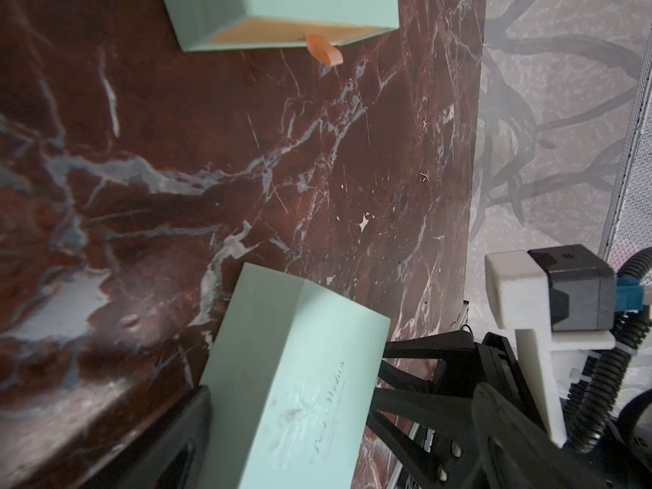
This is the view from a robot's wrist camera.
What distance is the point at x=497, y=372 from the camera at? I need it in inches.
The depth is 6.4 inches.
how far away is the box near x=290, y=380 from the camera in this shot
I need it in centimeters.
It's about 9.7 centimeters away.
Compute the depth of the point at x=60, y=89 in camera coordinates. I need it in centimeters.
7.1 centimeters, roughly.
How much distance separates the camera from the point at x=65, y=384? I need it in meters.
I'd say 0.079 meters.
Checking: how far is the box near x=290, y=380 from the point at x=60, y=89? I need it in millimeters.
Around 99 millimeters.
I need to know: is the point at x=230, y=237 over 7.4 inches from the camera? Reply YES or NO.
NO
